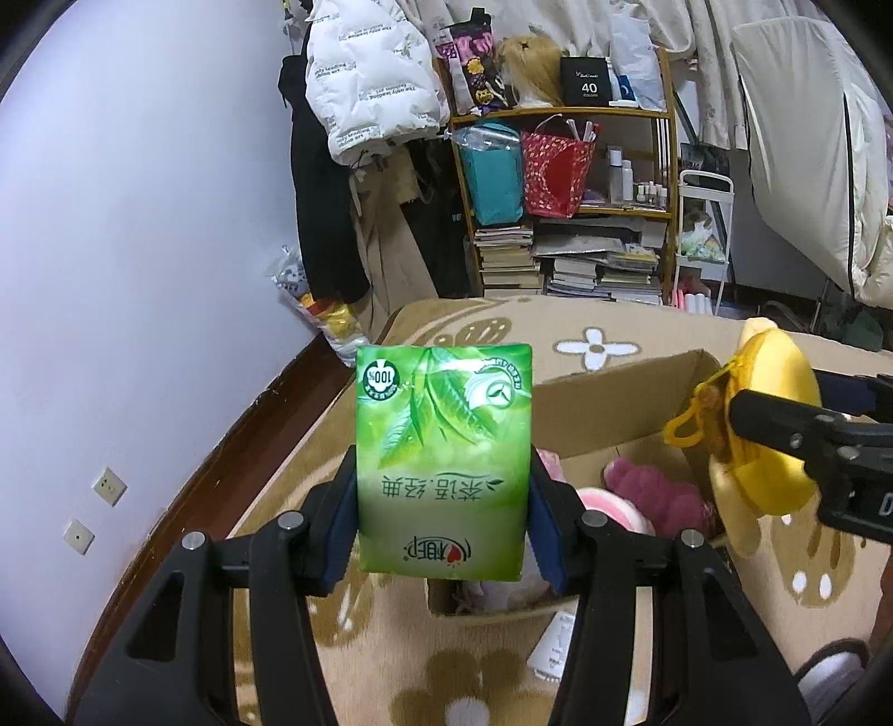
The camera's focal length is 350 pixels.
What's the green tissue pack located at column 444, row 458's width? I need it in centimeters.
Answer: 5.1
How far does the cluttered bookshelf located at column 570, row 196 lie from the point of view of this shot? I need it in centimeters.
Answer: 85.5
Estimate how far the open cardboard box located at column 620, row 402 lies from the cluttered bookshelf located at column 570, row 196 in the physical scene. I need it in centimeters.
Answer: 81.8
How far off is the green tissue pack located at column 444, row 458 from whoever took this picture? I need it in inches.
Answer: 3.7
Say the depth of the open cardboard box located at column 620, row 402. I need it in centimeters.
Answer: 25.8
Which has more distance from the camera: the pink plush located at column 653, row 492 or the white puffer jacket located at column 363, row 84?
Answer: white puffer jacket
